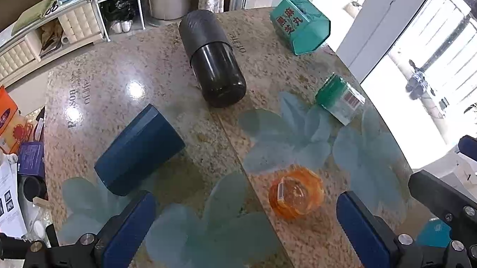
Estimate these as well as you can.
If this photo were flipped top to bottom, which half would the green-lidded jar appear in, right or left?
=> Right.
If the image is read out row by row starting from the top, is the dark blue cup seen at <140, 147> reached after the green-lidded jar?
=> Yes.
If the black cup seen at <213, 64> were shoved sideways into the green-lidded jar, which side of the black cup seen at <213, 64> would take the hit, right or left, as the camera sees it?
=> Right.
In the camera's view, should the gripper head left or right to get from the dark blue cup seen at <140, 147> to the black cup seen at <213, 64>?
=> Right.
